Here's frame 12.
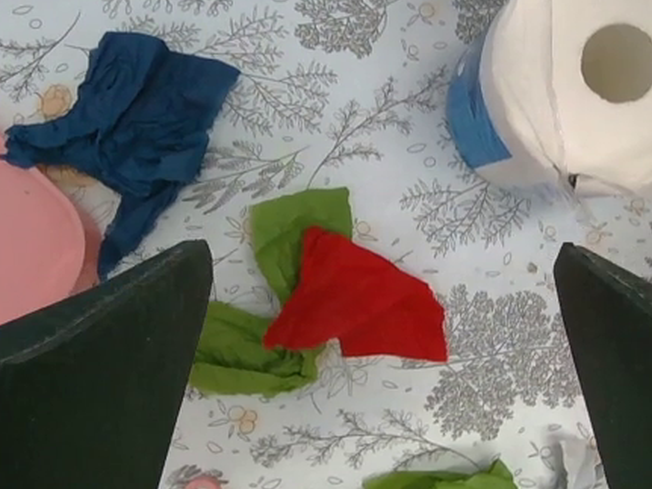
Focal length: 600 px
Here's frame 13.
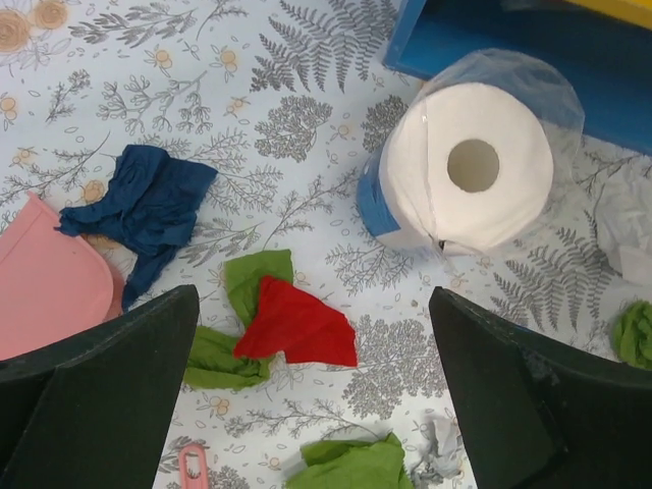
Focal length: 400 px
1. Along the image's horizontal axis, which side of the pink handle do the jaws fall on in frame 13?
Right
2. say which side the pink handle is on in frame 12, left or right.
Left
